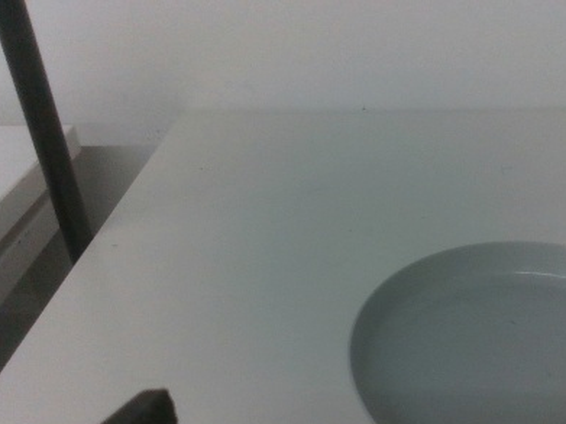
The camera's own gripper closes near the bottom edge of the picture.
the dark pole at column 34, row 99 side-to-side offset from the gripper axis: Left 200 mm
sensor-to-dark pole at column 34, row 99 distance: 393 mm
